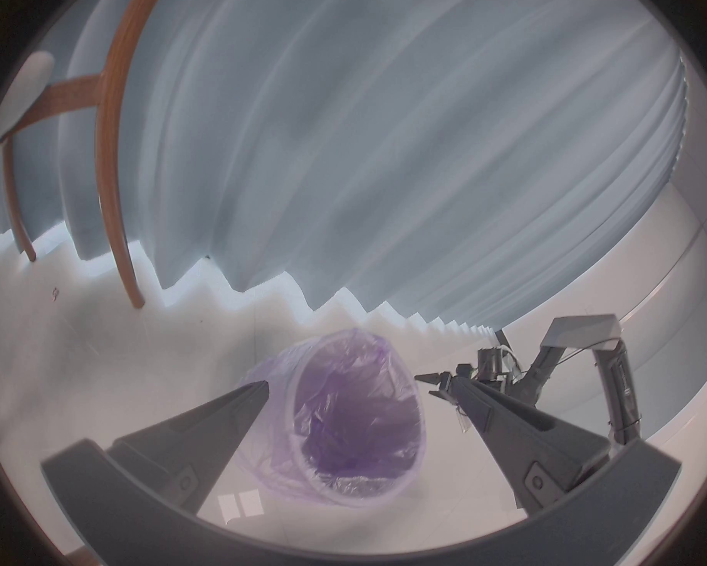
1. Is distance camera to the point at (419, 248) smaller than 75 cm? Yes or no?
Yes
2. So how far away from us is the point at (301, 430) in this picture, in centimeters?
18 cm.
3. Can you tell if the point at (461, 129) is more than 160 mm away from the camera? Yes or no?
Yes
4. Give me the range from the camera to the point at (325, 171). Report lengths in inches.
It's 12 in away.
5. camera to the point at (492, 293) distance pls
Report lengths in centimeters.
Looks like 86 cm.
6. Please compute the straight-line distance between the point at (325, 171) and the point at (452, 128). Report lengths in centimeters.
Roughly 24 cm.
